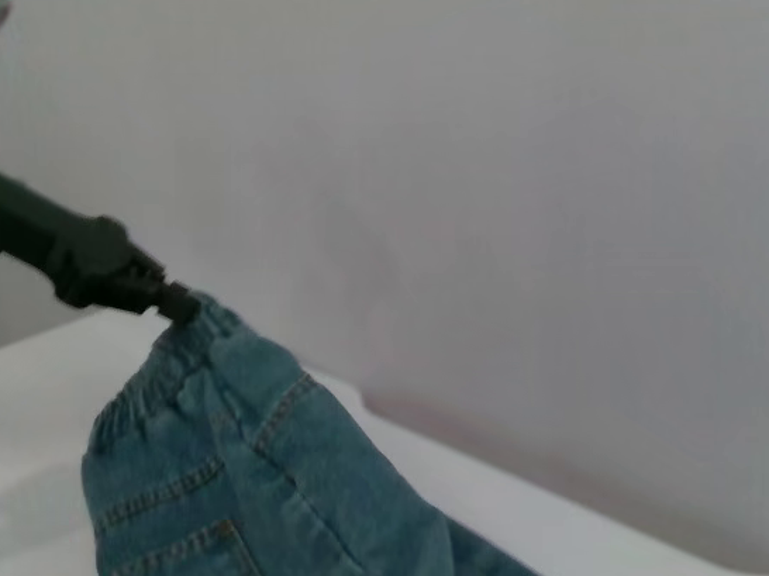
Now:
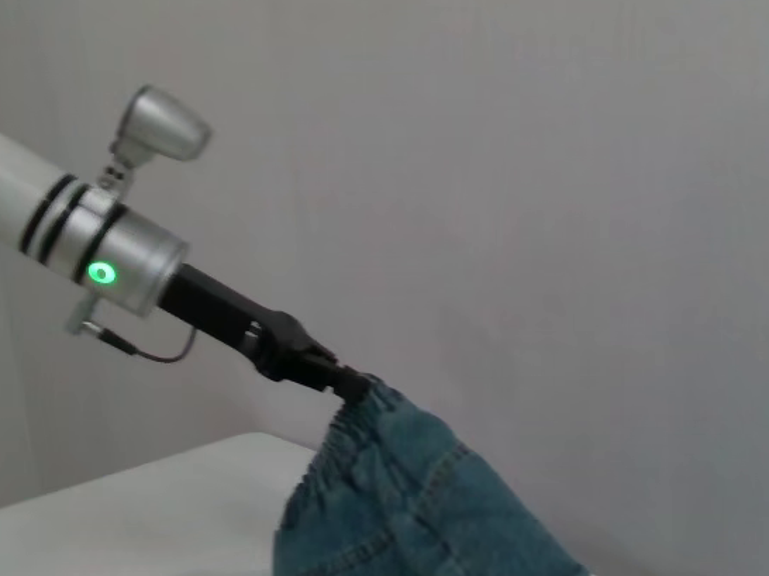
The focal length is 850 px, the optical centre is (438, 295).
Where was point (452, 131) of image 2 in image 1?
[296, 2]
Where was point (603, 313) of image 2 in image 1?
[460, 210]
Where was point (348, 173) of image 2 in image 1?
[189, 45]
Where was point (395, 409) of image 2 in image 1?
[230, 334]
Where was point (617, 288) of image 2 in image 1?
[473, 184]
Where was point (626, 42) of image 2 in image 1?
out of view
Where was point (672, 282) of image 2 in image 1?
[527, 180]
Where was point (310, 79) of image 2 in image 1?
out of view
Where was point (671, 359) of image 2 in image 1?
[527, 260]
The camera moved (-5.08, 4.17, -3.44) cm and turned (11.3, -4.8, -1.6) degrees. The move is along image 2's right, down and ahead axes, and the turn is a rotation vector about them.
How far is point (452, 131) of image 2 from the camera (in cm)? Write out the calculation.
Same point in image 1: (296, 2)
Lens distortion: small
With the camera's turn undone = (296, 2) rotated by (-11.3, 4.8, 1.6) degrees = (379, 179)
Disparity in x = 379 - 452 = -73 px
Pixels from centre = 379 - 438 = -59 px
Depth = (focal length * move right - pixels from centre * move ahead) / disparity = (850 * (-5.08) - (-59) * (-3.44)) / (-73) = (-4318 - 202.96) / (-73) = -4520.96 / (-73) = 61.9 cm
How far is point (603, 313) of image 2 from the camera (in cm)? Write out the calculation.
Same point in image 1: (460, 210)
Lens distortion: small
With the camera's turn undone = (460, 210) rotated by (-11.3, 4.8, 1.6) degrees = (532, 380)
Disparity in x = 532 - 603 = -71 px
Pixels from centre = 532 - 438 = 94 px
Depth = (focal length * move right - pixels from centre * move ahead) / disparity = (850 * (-5.08) - 94 * (-3.44)) / (-71) = (-4318 - (-323.36)) / (-71) = -3994.64 / (-71) = 56.3 cm
